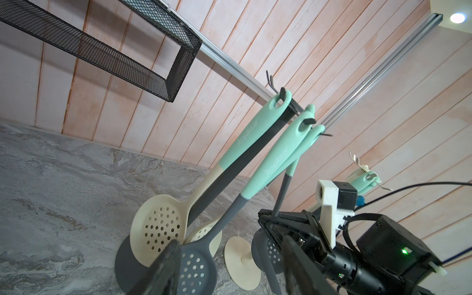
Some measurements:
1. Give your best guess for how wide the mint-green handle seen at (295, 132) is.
1.9 cm
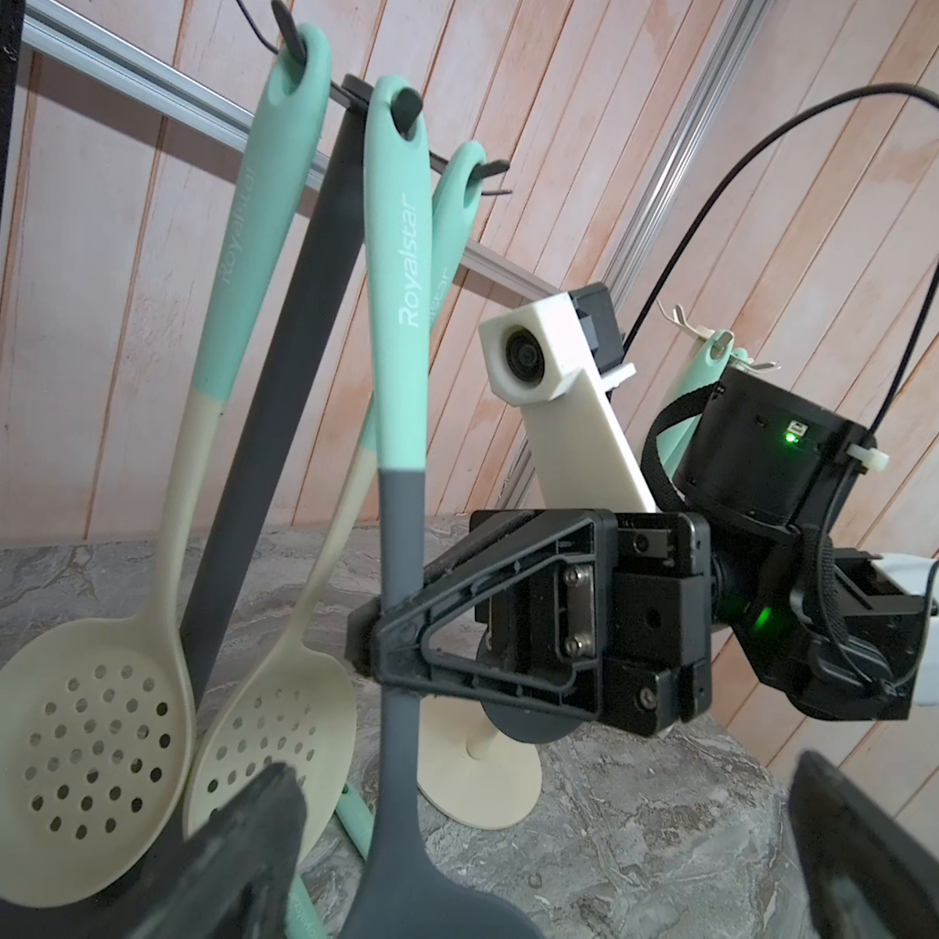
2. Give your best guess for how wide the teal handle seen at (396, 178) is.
1.7 cm
